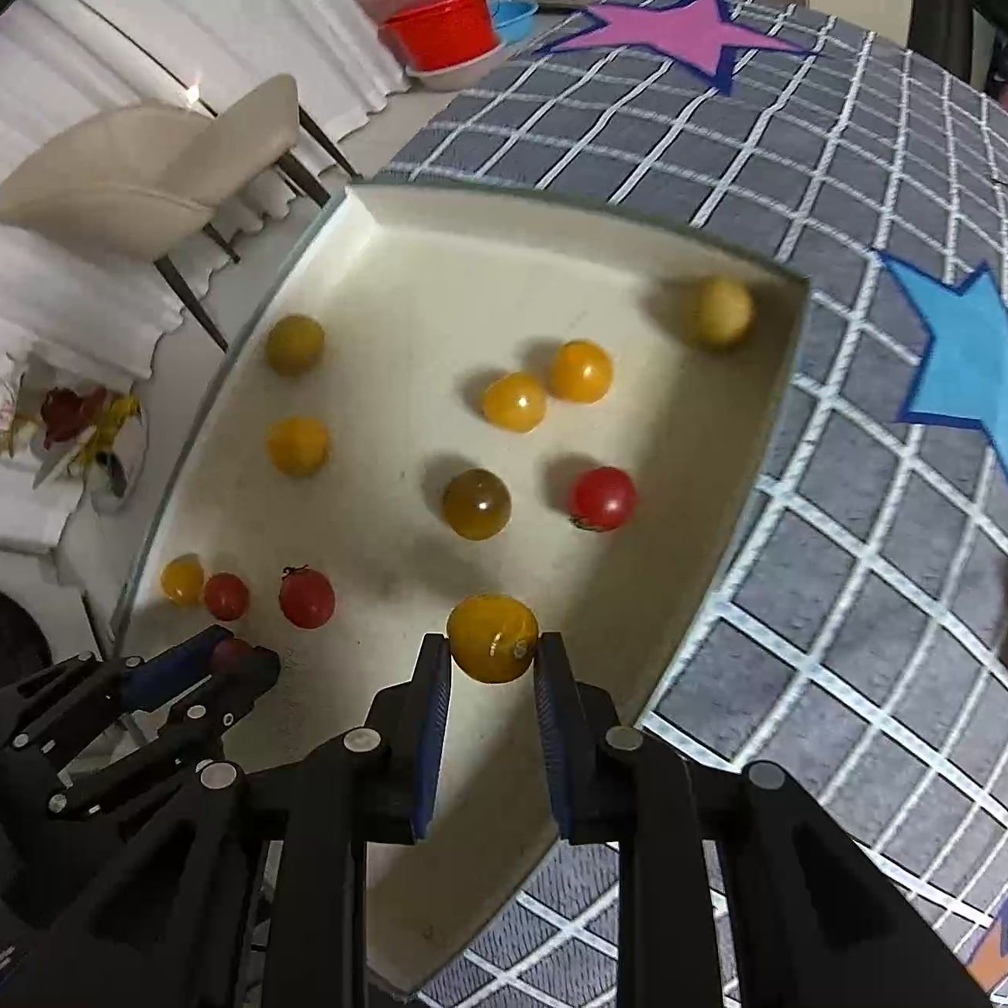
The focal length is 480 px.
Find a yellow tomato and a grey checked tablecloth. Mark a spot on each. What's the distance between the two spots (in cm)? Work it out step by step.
Yellow tomato: pixel (494, 637), depth ≈ 11.3 cm
Grey checked tablecloth: pixel (890, 542), depth ≈ 12.1 cm
Offset across the image ≈ 13.9 cm
Depth offset = 12.1 − 11.3 = 0.8 cm
Distance = √(offset across the image² + depth offset²) = √(13.9² + 0.8²) = 13.9 cm
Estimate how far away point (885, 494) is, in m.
0.124
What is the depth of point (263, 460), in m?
0.203
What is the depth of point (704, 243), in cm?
12.8
